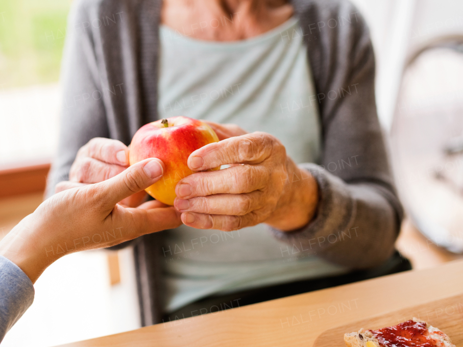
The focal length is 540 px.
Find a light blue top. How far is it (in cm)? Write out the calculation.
Position in the image: (254, 106)
Edges: (236, 290), (243, 41)
Span in the image = √((243 − 236)² + (290 − 41)²) = 249 px
Physical span ≈ 32.2 cm
Distance = focal length × physical span / span in the image = 540 × 32.2 / 249 = 69.8 cm
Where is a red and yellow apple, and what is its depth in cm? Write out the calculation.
Position in the image: (170, 150)
Edges: (145, 191), (189, 118)
Span in the image = √((189 − 145)² + (191 − 118)²) = 85 px
Physical span ≈ 7.8 cm
Distance = focal length × physical span / span in the image = 540 × 7.8 / 85 = 49.6 cm
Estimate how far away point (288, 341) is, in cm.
48.0
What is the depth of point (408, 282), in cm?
54.3
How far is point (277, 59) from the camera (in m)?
0.712
